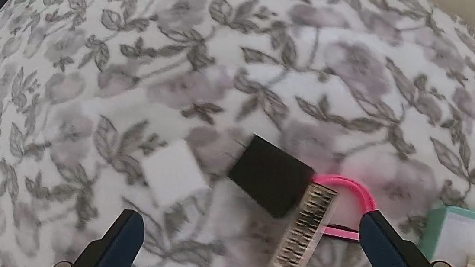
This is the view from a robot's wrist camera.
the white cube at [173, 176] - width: 1.6in
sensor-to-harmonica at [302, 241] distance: 6.6in
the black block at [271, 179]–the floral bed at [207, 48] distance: 6.0in
